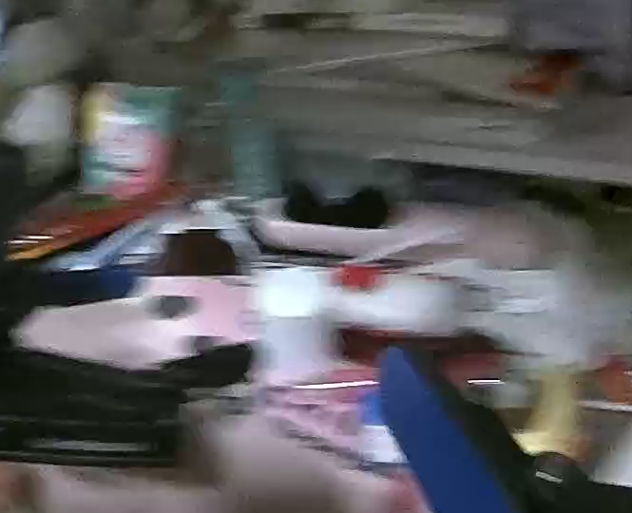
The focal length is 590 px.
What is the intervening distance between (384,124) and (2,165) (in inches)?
11.09

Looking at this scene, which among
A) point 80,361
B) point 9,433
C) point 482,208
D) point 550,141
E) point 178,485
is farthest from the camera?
point 482,208

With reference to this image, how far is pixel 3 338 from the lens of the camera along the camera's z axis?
175 millimetres

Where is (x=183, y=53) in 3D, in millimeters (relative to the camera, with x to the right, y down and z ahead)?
(-122, -194, 521)

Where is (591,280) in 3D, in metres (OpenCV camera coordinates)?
(0.184, 0.021, 0.355)

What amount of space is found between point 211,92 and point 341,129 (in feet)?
0.463

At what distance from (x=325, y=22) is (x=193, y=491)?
356 millimetres

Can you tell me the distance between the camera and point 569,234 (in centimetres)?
38.3

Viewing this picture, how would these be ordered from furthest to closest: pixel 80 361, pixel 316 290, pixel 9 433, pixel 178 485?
1. pixel 316 290
2. pixel 178 485
3. pixel 80 361
4. pixel 9 433

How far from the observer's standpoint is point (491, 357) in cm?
31.3

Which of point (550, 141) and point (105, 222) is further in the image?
point (105, 222)

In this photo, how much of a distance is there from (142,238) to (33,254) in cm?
8.4

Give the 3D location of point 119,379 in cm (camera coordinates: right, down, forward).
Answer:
(-6.8, 4.5, 19.5)

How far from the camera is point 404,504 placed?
0.790 feet

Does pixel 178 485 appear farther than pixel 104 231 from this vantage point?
No

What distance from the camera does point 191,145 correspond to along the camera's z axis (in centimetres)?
48.3

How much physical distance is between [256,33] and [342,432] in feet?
1.157

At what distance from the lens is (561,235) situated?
1.253 feet

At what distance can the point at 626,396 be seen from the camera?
0.290 meters

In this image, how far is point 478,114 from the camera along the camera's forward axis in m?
0.362

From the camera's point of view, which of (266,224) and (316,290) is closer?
(316,290)

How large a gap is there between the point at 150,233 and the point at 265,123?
123 mm

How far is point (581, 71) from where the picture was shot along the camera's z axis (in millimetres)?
380
